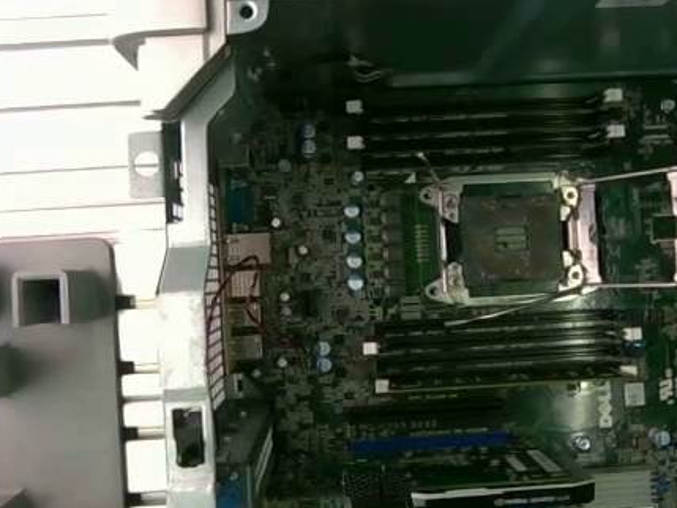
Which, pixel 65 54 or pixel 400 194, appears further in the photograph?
pixel 65 54

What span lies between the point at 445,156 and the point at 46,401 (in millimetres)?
277

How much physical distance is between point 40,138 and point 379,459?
0.919 feet

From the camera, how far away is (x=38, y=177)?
0.38m

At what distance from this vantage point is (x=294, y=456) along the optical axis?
357 mm

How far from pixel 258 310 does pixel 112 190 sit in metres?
0.12

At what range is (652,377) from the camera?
0.36 metres

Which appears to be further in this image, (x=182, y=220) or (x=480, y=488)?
(x=480, y=488)

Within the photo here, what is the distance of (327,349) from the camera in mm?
352

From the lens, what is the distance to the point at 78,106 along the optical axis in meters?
0.38

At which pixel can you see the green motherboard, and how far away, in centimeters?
(313, 313), 36.0 centimeters

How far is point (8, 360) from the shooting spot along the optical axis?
0.37 meters

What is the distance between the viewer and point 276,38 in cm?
27.2

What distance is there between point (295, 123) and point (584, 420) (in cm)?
24.1

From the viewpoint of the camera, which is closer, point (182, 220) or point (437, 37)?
point (182, 220)

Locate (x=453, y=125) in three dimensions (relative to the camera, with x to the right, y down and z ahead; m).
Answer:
(0.067, -0.075, 0.363)

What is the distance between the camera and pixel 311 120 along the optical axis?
0.36m

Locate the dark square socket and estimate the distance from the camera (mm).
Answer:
(501, 240), 362 mm

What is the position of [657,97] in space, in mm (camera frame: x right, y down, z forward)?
(189, -93, 369)
